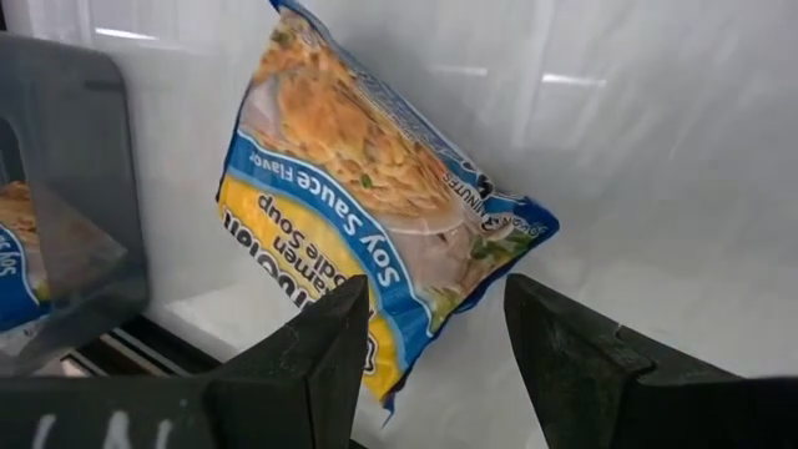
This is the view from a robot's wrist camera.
lateral move to align with the blue-and-yellow Maruchan noodle packet @ [373, 187] (cm): 2.0 to the left
the blue-and-yellow Maruchan noodle packet @ [373, 187] vert. offset from the tool axis, wrist cam (cm): 2.2 up
forward gap from the gripper tips along the approach axis to the blue-and-yellow Maruchan noodle packet @ [373, 187] (cm): 3.5
